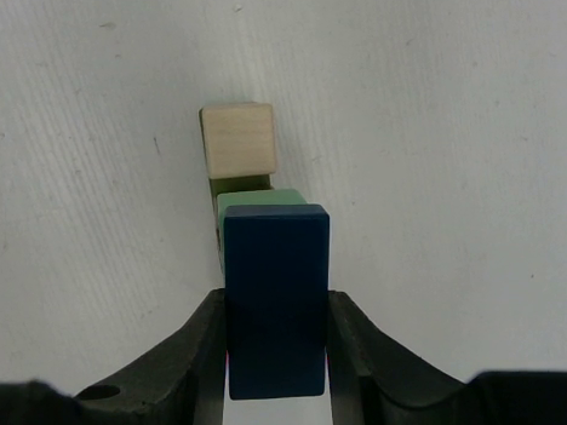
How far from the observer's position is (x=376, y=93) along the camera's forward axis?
0.258 metres

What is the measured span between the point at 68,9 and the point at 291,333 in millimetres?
195

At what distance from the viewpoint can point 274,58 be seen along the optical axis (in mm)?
248

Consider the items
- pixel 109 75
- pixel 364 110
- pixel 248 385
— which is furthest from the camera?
pixel 364 110

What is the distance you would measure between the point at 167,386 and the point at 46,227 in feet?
0.679

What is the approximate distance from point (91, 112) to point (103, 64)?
24 mm

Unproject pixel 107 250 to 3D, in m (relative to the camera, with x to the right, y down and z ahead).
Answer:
(-0.095, 0.020, 0.256)

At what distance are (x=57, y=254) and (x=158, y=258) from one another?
5.3cm

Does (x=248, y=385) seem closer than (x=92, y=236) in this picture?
Yes

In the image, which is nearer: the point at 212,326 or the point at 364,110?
the point at 212,326

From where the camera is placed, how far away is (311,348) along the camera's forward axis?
0.435ft

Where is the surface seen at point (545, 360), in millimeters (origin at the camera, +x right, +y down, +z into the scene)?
(175, 98, 310)

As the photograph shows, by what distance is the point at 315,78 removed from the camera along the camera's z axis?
25.2cm

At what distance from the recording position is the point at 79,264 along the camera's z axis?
256 millimetres

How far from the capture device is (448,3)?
0.254 meters

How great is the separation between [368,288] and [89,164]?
17.0 cm

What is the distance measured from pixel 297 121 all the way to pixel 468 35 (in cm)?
10.4

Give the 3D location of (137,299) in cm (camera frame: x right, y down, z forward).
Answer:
(-8.1, 4.9, 26.4)

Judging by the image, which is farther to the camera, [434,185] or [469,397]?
[434,185]

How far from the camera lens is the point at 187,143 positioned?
0.251 metres

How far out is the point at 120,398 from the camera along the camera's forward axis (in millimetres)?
65

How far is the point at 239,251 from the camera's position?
12.6 centimetres

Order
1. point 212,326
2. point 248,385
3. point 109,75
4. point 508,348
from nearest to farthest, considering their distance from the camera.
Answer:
point 212,326 → point 248,385 → point 109,75 → point 508,348
